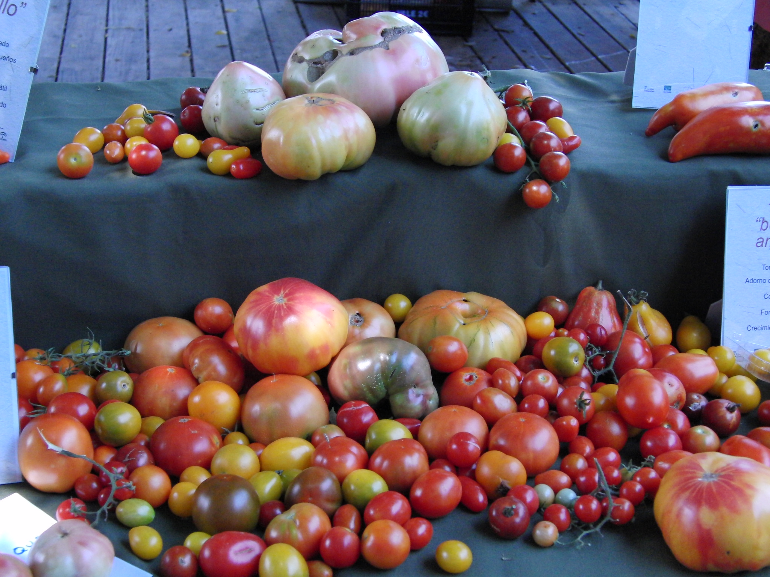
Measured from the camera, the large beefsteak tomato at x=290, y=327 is 36.7 inches away.
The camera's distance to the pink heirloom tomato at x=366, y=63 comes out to 39.9 inches.
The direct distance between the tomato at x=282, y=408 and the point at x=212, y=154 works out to 9.8 inches.
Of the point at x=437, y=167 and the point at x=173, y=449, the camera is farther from the point at x=437, y=167.
